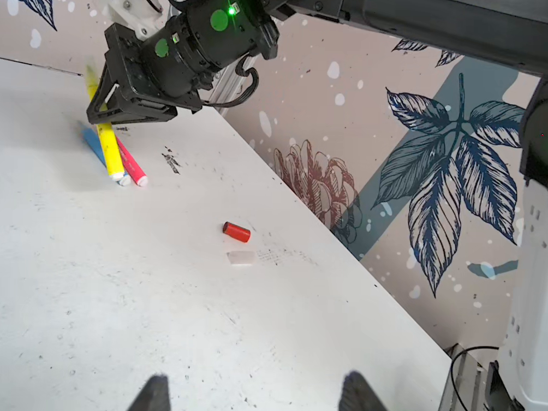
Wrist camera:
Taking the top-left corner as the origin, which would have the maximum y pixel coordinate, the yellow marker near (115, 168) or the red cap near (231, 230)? the red cap
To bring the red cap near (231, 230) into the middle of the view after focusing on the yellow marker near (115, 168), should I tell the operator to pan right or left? right
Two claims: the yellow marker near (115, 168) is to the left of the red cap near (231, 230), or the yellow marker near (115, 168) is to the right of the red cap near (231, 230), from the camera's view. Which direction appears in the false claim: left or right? right
